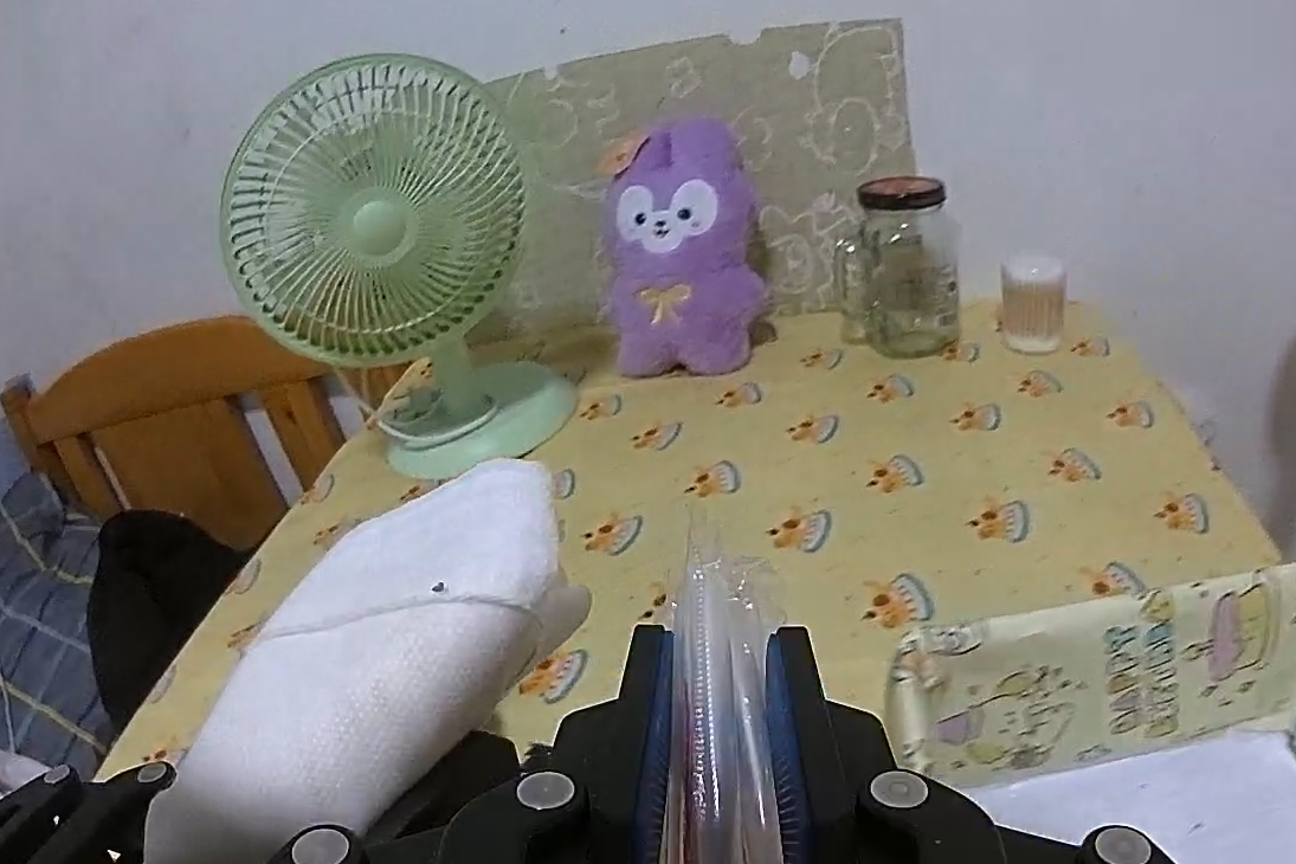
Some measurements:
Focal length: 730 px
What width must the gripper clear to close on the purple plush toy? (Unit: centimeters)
11.9 cm

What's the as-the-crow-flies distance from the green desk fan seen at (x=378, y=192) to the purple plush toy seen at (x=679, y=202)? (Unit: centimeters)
26.1 cm

